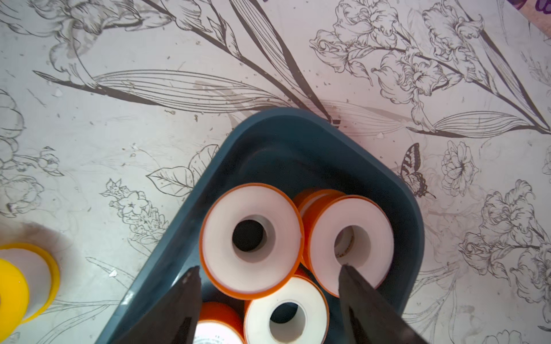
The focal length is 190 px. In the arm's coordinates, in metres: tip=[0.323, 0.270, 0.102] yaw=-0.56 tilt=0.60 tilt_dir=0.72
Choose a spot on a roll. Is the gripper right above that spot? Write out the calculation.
Roll: pixel (247, 275)
Going straight down, the gripper lands at: (258, 248)
Offset right in the picture ≈ -0.008 m
Offset up in the picture ≈ -0.013 m
Picture right, in the arm's axes = (cos(yaw), sin(yaw)) = (cos(-0.56), sin(-0.56)) = (0.847, -0.531)
Picture up, in the arm's axes = (-sin(yaw), cos(yaw)) = (0.531, 0.847)
Move = offset right × picture right + offset up × picture up = -0.008 × (0.847, -0.531) + (-0.013) × (0.531, 0.847) = (-0.014, -0.007) m
Goal = tip + move = (0.323, 0.270) + (-0.014, -0.007) = (0.309, 0.263) m
Distance to move = √((-0.014)² + (-0.007)²) = 0.016 m
Lined up (within 0.02 m)? 0.016 < 0.02, so yes
